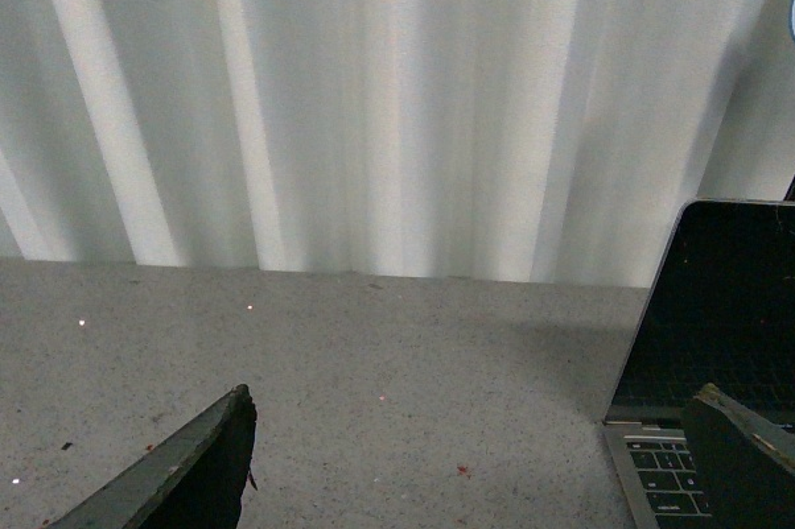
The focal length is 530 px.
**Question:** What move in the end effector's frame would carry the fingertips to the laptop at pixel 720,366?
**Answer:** 9 inches to the right / 7 inches down / 9 inches forward

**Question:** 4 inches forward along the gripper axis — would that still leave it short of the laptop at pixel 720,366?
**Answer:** yes

